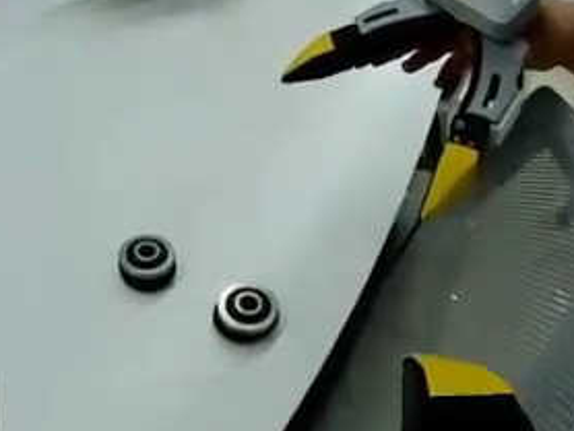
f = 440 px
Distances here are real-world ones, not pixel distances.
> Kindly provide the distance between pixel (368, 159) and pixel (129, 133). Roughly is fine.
0.27 metres
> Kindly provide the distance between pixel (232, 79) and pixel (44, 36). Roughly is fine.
0.38 metres
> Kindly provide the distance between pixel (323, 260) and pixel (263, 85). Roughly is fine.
0.31 metres
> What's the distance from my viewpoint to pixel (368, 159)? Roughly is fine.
0.48 metres
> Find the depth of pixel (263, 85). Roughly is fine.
0.58 metres
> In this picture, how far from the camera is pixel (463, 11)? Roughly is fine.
0.24 metres
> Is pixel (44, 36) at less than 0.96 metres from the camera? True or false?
true
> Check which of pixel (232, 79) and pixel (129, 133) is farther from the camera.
pixel (232, 79)
